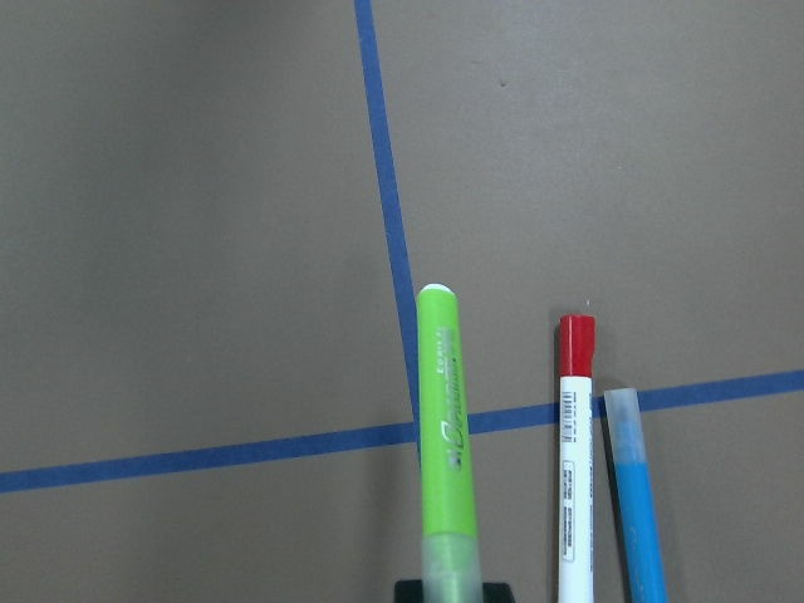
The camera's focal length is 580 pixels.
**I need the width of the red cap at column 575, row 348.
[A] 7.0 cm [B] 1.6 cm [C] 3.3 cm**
[B] 1.6 cm

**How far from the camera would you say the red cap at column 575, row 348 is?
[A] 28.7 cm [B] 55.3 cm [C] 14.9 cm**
[A] 28.7 cm

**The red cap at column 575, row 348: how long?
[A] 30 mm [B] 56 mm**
[A] 30 mm

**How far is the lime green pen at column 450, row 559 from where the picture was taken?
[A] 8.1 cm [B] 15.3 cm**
[B] 15.3 cm

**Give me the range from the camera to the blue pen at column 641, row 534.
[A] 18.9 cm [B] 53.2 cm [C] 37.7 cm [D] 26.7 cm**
[D] 26.7 cm

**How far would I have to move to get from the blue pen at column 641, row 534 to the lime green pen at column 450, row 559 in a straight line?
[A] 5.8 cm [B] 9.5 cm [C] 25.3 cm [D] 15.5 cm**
[D] 15.5 cm

